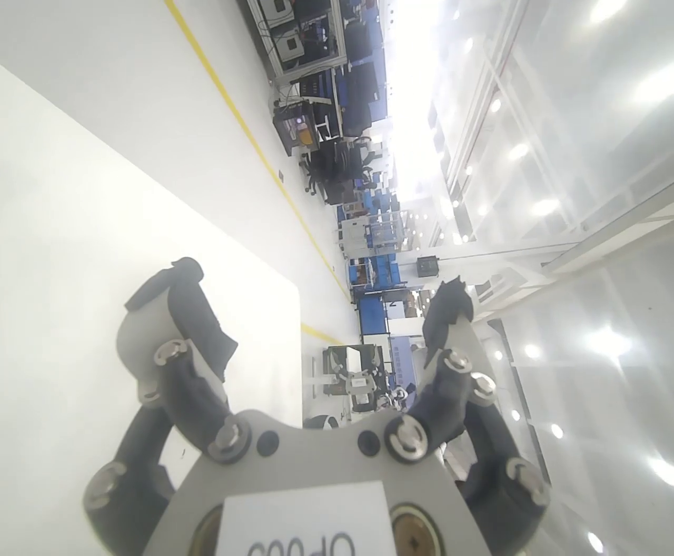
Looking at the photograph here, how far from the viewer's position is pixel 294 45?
2618mm

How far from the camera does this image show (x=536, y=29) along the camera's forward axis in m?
3.671

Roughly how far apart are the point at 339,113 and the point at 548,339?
18.971 ft

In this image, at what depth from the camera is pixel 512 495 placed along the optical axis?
6.2 centimetres

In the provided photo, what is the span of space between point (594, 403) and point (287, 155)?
6.173 metres

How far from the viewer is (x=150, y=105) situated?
1.193 meters

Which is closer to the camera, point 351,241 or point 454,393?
point 454,393

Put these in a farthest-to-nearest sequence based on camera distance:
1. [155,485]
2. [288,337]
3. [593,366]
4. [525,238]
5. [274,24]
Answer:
[525,238], [593,366], [274,24], [288,337], [155,485]

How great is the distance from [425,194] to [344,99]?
12.770 ft

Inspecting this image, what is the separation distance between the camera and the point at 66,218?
25.2cm

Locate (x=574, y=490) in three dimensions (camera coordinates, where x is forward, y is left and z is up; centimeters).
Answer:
(394.3, -421.4, -360.1)

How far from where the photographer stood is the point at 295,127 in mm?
2999

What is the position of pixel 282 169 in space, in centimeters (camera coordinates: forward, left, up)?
(291.3, 51.8, 132.2)

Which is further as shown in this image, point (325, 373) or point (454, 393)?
point (325, 373)

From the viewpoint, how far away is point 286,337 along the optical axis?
75.7 cm

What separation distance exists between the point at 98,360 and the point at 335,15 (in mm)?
3485

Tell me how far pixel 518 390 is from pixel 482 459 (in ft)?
23.580

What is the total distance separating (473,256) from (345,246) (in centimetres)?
308.2

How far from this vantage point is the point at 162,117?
49.43 inches

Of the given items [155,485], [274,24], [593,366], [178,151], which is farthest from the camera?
[593,366]

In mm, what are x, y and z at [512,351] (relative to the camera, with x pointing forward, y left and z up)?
(5587, -4485, -1789)

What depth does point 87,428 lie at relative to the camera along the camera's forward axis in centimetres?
24.1

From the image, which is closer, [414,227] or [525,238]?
[525,238]
